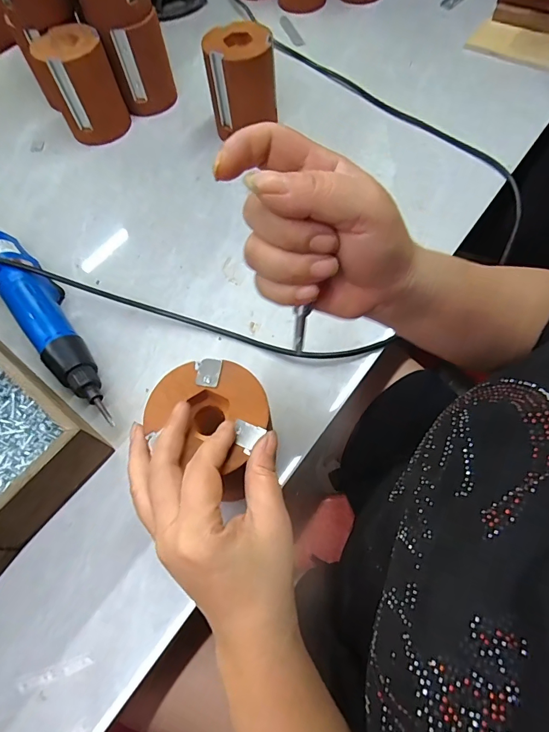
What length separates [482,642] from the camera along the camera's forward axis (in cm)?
16.2

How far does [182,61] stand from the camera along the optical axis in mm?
580

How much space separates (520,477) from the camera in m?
0.18

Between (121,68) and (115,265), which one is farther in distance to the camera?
(121,68)

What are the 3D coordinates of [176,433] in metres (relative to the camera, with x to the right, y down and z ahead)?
(-0.057, 0.039, 0.234)

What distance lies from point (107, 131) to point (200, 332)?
336mm

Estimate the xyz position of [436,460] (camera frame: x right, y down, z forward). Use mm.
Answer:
(93, 55, 232)

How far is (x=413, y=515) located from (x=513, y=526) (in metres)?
0.06

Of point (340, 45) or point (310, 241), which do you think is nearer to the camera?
point (310, 241)

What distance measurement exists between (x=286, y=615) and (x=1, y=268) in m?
0.40

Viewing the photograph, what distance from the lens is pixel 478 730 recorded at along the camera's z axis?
146mm

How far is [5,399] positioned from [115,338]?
107mm

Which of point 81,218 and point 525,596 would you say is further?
point 81,218

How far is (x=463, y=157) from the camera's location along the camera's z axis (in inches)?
19.05

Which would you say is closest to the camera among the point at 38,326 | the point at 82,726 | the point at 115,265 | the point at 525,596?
the point at 525,596

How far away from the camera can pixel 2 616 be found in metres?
0.30

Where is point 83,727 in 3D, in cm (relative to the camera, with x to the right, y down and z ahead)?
(-12.6, 23.8, 26.5)

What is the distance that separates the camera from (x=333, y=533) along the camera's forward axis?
0.53 m

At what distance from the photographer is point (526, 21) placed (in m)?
0.58

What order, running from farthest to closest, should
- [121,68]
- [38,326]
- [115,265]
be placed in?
[121,68]
[115,265]
[38,326]

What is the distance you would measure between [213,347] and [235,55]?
31.5 centimetres

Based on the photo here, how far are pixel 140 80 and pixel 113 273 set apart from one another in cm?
27.7

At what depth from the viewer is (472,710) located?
0.15 m
